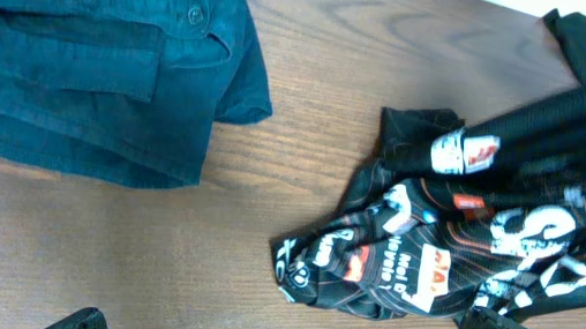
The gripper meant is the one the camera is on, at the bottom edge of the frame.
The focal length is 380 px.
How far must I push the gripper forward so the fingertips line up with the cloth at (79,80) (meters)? 0.217 meters ahead.
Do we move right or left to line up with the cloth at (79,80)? From what I can see, left.
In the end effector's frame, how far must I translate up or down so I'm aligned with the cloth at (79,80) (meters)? It's 0.027 meters up.
